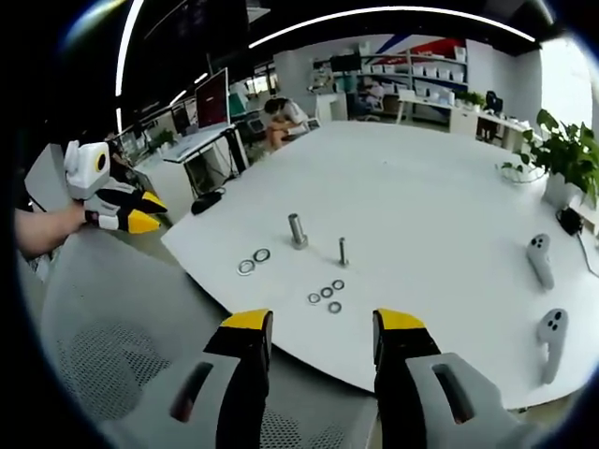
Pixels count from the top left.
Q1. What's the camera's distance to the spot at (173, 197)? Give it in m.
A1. 1.795

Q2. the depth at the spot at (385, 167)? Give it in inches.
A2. 22.4

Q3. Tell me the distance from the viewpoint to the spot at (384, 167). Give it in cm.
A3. 57.1

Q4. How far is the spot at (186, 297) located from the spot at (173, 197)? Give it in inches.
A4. 80.6

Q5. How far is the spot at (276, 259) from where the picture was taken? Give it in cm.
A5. 35.5

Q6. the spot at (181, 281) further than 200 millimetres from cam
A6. Yes

